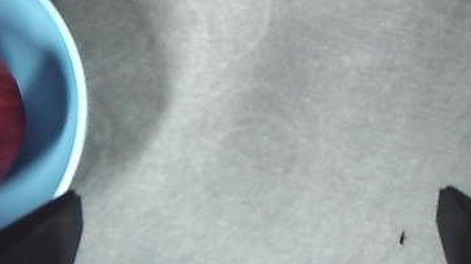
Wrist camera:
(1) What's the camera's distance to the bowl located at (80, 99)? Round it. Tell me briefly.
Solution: 8 inches, roughly.
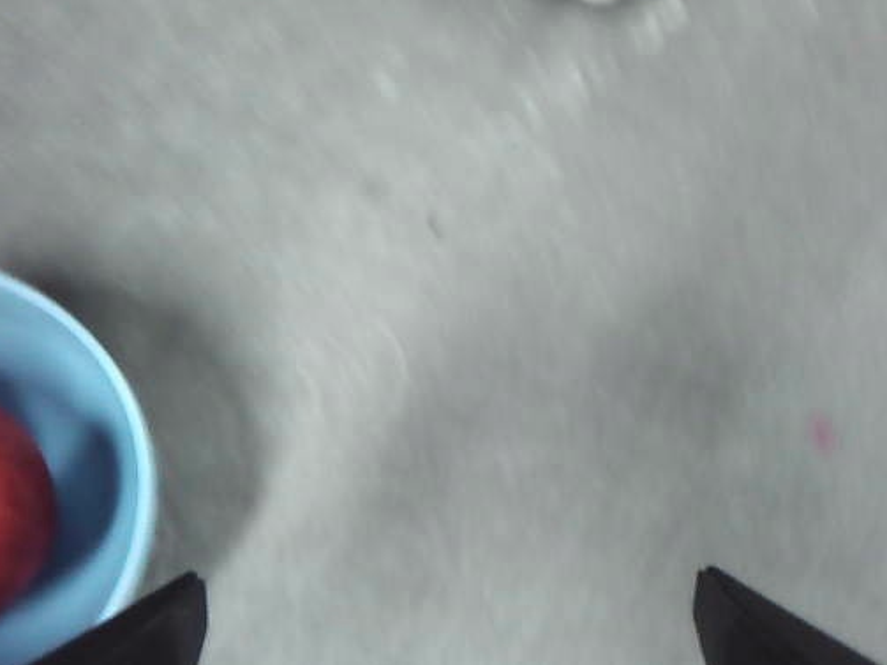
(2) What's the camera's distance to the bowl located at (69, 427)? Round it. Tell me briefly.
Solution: 9 inches, roughly.
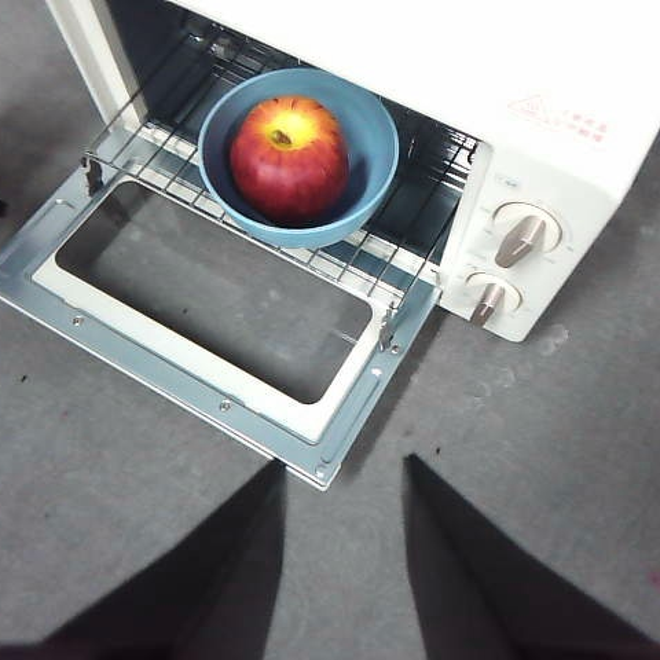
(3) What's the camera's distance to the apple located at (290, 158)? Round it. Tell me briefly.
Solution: 14 inches, roughly.
